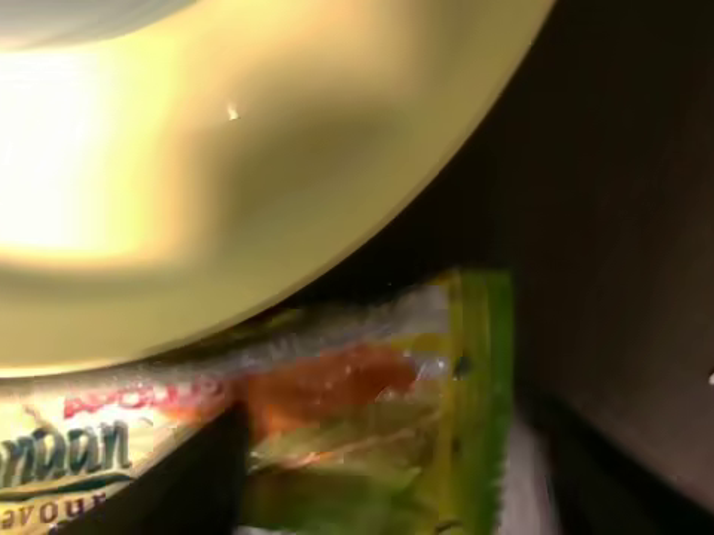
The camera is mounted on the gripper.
**Question:** How far off is the spot at (435, 234) from whoever took this picture?
**Answer:** 3.7 in

**Question:** Depth reading at the spot at (403, 241)?
**Answer:** 3.7 in

**Question:** how far apart the spot at (600, 130) and the spot at (403, 241)
**Answer:** 1.7 in

**Question:** Guess how far the spot at (17, 277) is from the lens.
**Answer:** 3.7 in

**Question:** Please tell me the depth of the spot at (473, 237) as seen from the camera.
**Answer:** 3.6 in

**Question:** For this image, determine the depth of the spot at (701, 259).
**Answer:** 3.6 in

**Question:** Let me know the depth of the spot at (600, 130).
**Answer:** 3.4 in

